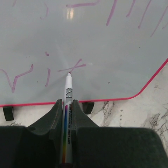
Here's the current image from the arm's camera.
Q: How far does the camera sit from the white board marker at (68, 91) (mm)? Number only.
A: 157
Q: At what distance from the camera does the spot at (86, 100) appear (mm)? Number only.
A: 257
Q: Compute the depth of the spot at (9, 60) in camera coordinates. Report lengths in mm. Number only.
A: 154
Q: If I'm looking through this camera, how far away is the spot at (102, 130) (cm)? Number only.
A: 3.6
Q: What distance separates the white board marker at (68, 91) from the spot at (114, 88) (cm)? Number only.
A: 11.7
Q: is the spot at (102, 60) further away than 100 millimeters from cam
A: Yes.
